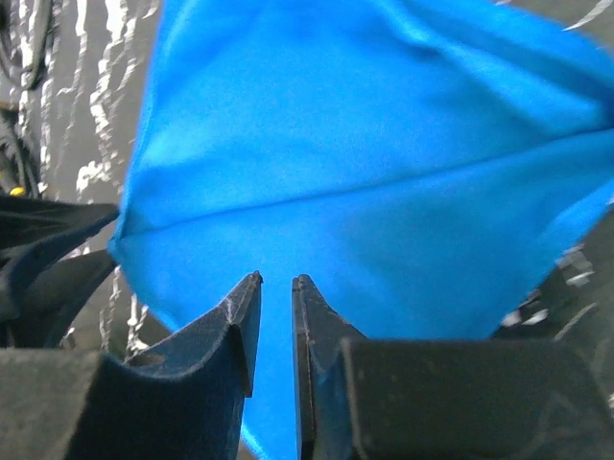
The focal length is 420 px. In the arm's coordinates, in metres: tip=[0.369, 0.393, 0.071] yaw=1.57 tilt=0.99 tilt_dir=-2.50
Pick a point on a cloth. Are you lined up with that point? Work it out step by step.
Cloth: at (391, 144)
Spot straight below the gripper: (353, 260)
Offset right in the image ≈ 0.016 m
Offset up in the image ≈ 0.050 m
Image right, in the arm's axes = (cos(yaw), sin(yaw)) = (cos(1.57), sin(1.57)) = (0.001, 1.000)
Image up, in the arm's axes = (-sin(yaw), cos(yaw)) = (-1.000, 0.001)
Move = offset right × image right + offset up × image up = 0.016 × (0.001, 1.000) + 0.050 × (-1.000, 0.001) = (-0.050, 0.016) m
New position = tip + move = (0.369, 0.393) + (-0.050, 0.016) = (0.319, 0.409) m
Distance to move = √((-0.050)² + 0.016²) = 0.052 m
Lined up (within 0.02 m)? 0.052 ≥ 0.02, so no
